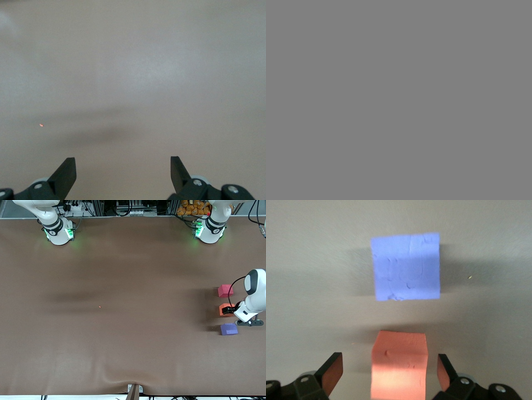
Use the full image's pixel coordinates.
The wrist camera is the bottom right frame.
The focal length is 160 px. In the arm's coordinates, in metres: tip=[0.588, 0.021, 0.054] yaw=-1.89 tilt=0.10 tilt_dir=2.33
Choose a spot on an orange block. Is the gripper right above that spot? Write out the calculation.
Orange block: pixel (399, 367)
Where the gripper would land: (390, 359)
Error right in the picture ≈ 0.009 m
Error up in the picture ≈ -0.009 m
Picture right, in the arm's axes = (cos(yaw), sin(yaw)) = (cos(-1.89), sin(-1.89)) = (-0.314, -0.949)
Picture up, in the arm's axes = (-sin(yaw), cos(yaw)) = (0.949, -0.314)
Move = error right · picture right + error up · picture up = 0.009 · (-0.314, -0.949) + (-0.009) · (0.949, -0.314) = (-0.011, -0.006) m
New position = tip + move = (0.588, 0.021) + (-0.011, -0.006) = (0.577, 0.015) m
Distance to move = √((-0.011)² + (-0.006)²) = 0.013 m
Lined up (within 0.02 m)? 0.013 < 0.02, so yes
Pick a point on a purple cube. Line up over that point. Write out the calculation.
Purple cube: pixel (407, 267)
Where the gripper would land: (390, 359)
Error right in the picture ≈ 0.019 m
Error up in the picture ≈ 0.096 m
Picture right, in the arm's axes = (cos(yaw), sin(yaw)) = (cos(-1.89), sin(-1.89)) = (-0.314, -0.949)
Picture up, in the arm's axes = (-sin(yaw), cos(yaw)) = (0.949, -0.314)
Move = error right · picture right + error up · picture up = 0.019 · (-0.314, -0.949) + 0.096 · (0.949, -0.314) = (0.085, -0.048) m
New position = tip + move = (0.588, 0.021) + (0.085, -0.048) = (0.673, -0.027) m
Distance to move = √(0.085² + (-0.048)²) = 0.098 m
Lined up before moving (within 0.02 m)? 0.098 ≥ 0.02, so no
